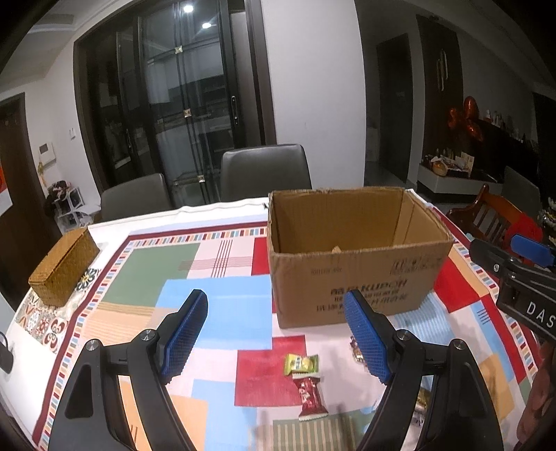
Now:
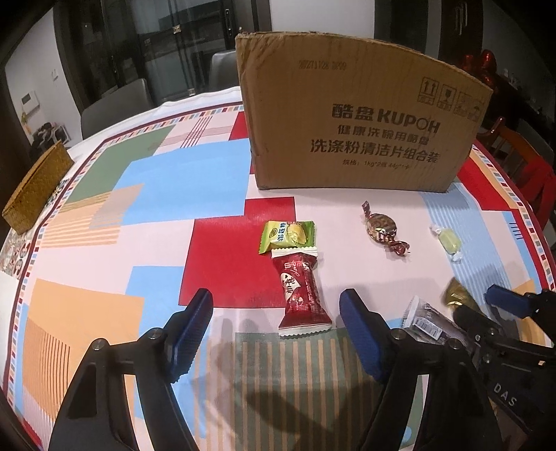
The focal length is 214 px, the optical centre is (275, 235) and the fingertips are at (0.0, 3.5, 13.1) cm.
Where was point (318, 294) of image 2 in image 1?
[320, 397]
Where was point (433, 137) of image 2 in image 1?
[402, 288]
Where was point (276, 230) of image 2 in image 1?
[294, 361]
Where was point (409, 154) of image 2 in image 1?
[384, 300]
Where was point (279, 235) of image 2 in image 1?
[296, 365]
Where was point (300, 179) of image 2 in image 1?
[309, 322]
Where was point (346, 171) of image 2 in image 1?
[340, 316]
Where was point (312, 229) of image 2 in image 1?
[317, 360]
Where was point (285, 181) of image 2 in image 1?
[298, 325]
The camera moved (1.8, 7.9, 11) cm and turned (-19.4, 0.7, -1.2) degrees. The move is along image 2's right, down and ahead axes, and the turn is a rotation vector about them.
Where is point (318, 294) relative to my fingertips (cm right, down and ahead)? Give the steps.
In image 1: (320, 397)
Lens distortion: too large to triangulate
Depth by eye ≈ 13.8 cm
Right of the camera ≈ 2.9 cm
Down from the camera ≈ 3.9 cm
Offset = (right, down, depth) − fingertips = (2.9, 3.9, 13.8) − (0.0, 3.5, 13.1) = (2.9, 0.4, 0.7) cm
If I closed now, would that point be between the fingertips? maybe
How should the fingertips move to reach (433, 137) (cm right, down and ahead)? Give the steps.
In image 1: (402, 288)
Lens distortion: too large to triangulate
Depth by eye ≈ 14.1 cm
Right of the camera ≈ 14.5 cm
Down from the camera ≈ -9.0 cm
Offset = (right, down, depth) − fingertips = (14.5, -9.0, 14.1) − (0.0, 3.5, 13.1) = (14.5, -12.5, 1.0) cm
If I closed now, would that point be between the fingertips? no
